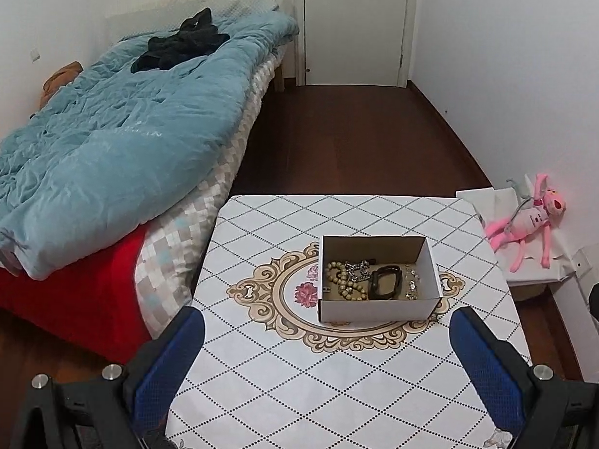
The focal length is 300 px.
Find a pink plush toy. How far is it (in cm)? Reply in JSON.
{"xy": [524, 223], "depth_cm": 85.8}
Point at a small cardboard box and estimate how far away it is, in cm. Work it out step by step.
Position in the image: (386, 250)
Edges: (380, 236), (380, 322)
Span in pixels = 322 − 236 = 86 px
Real span ≈ 13.9 cm
Depth = focal length × real span ÷ span in pixels = 300 × 13.9 ÷ 86 = 48.5 cm
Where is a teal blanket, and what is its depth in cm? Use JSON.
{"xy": [121, 144], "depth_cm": 49.6}
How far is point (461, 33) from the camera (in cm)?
129.7
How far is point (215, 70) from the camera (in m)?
0.912
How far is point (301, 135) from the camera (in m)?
1.684
